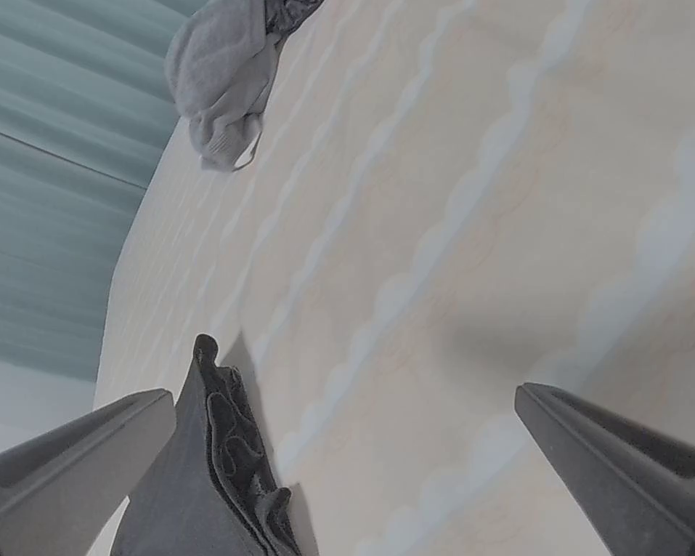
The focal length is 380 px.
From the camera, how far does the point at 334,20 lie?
1.013 ft

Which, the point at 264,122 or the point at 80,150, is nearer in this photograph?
the point at 264,122

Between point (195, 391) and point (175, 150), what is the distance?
0.868 m

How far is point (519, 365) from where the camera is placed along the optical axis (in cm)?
12.1

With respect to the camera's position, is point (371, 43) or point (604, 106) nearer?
point (604, 106)

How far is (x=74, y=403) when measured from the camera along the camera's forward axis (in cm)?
216.6

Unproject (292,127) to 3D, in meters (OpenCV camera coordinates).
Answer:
(-0.049, -0.133, 0.316)

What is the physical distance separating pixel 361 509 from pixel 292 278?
0.467 feet

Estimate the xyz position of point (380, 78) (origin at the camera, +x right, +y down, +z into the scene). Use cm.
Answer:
(2.2, -12.8, 22.2)

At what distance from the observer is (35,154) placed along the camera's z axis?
1275 millimetres

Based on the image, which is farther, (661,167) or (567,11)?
(567,11)

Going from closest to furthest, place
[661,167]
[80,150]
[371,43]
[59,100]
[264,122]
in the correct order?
[661,167]
[371,43]
[264,122]
[59,100]
[80,150]

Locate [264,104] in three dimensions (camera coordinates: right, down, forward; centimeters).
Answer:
(-9.8, -20.2, 40.6)

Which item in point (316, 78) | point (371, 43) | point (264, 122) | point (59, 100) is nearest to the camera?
point (371, 43)

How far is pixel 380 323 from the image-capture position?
17.7 centimetres

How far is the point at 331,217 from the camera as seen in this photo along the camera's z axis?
23.0cm

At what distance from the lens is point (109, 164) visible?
144.0cm

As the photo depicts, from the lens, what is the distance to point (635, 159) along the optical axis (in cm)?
9.9

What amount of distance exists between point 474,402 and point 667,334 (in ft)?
0.219

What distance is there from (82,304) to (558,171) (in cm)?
234.6

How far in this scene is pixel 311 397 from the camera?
0.674 ft

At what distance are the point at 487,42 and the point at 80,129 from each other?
1.726m
